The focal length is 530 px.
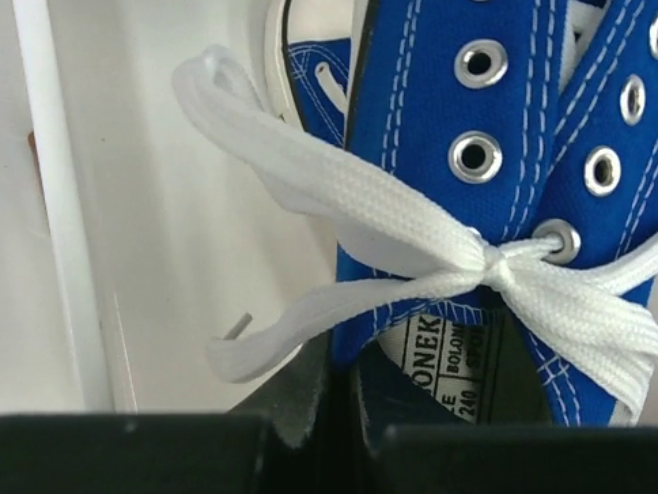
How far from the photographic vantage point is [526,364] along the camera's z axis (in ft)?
0.368

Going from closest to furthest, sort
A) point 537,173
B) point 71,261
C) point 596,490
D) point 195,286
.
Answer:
point 596,490 → point 537,173 → point 71,261 → point 195,286

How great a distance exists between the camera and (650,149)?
0.111 meters

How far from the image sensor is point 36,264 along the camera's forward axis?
531 millimetres

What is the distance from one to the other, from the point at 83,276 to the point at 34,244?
46.8 centimetres

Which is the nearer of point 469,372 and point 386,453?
point 386,453

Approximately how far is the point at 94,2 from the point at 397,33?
259 mm

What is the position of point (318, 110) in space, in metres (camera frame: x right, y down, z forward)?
(-0.006, -0.079, 0.311)

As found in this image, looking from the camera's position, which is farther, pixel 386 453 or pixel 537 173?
pixel 537 173

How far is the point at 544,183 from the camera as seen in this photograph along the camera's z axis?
104 mm

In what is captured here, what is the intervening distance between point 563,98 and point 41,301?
53.7 centimetres

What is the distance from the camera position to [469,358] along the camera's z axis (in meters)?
0.118

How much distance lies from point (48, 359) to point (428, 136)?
513 mm

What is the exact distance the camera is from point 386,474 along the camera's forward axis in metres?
0.034

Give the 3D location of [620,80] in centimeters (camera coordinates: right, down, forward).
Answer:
(5.9, -3.4, 10.6)

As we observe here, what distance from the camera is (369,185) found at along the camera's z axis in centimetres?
9.7

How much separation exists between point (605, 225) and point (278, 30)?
0.260 m

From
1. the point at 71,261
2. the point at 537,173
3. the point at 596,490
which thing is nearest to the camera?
the point at 596,490

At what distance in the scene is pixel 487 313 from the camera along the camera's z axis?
112mm

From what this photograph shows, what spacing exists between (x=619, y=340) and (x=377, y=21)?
8.1cm

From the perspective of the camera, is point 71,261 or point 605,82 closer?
point 605,82

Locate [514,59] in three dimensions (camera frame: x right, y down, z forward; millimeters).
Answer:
(36, -36, 101)

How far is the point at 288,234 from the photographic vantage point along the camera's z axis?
0.324 meters
